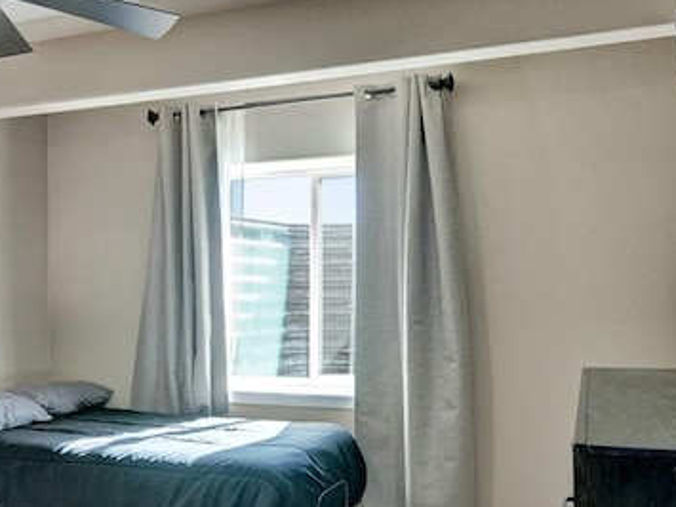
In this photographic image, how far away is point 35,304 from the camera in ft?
14.8

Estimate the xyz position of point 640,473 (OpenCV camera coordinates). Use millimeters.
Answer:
(437, 320, 1086)

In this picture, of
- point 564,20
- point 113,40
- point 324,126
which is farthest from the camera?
point 324,126

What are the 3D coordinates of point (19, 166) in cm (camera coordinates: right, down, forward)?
(-195, -53, 442)

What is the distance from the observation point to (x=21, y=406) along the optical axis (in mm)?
3668

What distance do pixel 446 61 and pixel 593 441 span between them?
203cm

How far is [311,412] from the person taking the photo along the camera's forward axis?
3971mm

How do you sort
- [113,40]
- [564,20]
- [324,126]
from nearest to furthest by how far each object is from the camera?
1. [564,20]
2. [113,40]
3. [324,126]

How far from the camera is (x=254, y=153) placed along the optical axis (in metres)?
4.18

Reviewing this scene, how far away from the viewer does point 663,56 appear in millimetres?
3426

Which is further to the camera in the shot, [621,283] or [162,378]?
[162,378]

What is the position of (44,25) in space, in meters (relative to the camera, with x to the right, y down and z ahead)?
(-1.33, -1.03, 3.28)

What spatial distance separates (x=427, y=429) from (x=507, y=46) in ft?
5.94

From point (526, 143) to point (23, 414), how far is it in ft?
9.36

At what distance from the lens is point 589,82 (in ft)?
11.7

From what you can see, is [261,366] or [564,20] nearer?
[564,20]

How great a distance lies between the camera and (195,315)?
4.08m

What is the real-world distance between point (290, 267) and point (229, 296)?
0.38m

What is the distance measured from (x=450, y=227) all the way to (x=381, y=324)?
0.60m

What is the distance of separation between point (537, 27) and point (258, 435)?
215cm

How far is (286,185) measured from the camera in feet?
13.8

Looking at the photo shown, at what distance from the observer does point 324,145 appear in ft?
13.2

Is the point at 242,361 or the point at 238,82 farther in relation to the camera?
the point at 242,361
